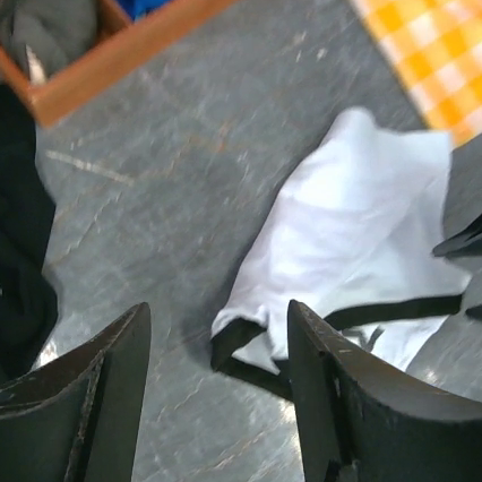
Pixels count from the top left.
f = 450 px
After mirroring the image left-to-right, is the grey-green cloth located at (44, 18) on the right or left side?
Options: left | right
=> right
Is it false that the blue cloth located at (140, 5) sits left of the photo's centre?
Options: no | yes
=> no
